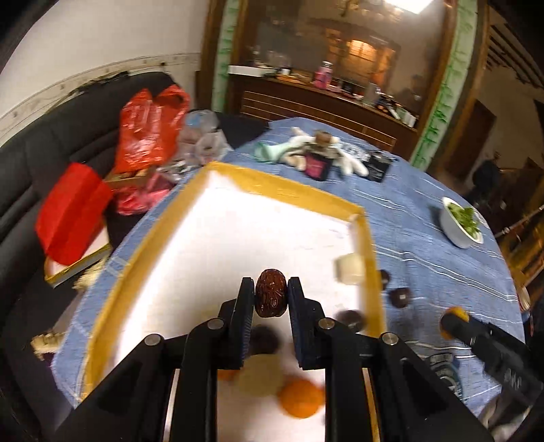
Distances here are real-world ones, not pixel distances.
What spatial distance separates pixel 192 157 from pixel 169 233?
648 millimetres

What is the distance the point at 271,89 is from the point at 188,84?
2.480 feet

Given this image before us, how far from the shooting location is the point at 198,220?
24.5 centimetres

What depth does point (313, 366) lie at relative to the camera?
6.0cm

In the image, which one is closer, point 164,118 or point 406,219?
point 406,219

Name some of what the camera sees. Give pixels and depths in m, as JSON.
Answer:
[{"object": "date", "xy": [271, 296], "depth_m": 0.111}]

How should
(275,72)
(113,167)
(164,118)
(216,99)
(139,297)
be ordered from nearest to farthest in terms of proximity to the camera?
(139,297) < (164,118) < (113,167) < (275,72) < (216,99)

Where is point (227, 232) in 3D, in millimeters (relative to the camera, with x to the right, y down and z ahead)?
(-51, 4, 245)

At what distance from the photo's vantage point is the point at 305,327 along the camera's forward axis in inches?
2.94

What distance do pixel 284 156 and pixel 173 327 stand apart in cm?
33.2

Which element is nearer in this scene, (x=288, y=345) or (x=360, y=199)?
(x=288, y=345)

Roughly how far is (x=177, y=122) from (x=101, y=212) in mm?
393

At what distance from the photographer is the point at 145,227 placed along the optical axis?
0.214 metres

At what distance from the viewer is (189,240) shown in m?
0.222

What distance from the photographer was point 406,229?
0.324 meters

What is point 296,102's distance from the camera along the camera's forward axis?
1.042 metres

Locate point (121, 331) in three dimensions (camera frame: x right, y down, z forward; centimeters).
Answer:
(-13.0, 8.9, 13.1)

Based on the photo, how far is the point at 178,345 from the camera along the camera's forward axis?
66 mm
